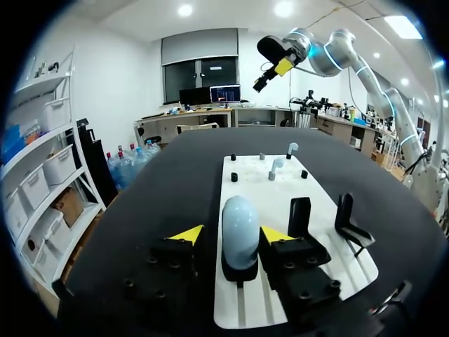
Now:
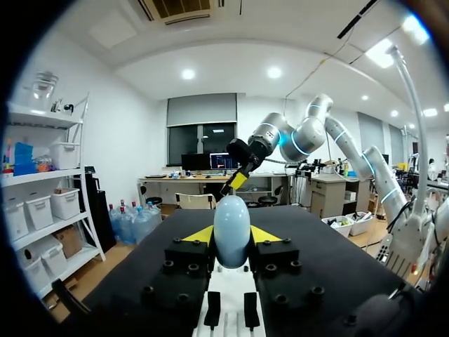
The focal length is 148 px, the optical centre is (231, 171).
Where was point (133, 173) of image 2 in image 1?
[129, 117]
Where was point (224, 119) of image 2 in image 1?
[224, 53]
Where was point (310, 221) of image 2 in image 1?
[338, 143]
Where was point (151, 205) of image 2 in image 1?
[151, 143]
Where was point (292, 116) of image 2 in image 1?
hidden
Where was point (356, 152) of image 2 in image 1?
[378, 89]
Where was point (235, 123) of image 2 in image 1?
[236, 58]
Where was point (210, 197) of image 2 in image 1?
[214, 126]
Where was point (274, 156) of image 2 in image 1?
[278, 91]
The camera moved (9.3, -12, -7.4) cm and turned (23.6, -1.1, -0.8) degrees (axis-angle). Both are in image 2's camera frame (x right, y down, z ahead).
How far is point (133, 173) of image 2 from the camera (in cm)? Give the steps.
Same point in image 1: (129, 117)
Lens distortion: too large to triangulate
Depth ≈ 224.5 cm
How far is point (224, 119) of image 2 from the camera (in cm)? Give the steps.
Same point in image 1: (224, 53)
Lens distortion: too large to triangulate
Depth ≈ 300.9 cm
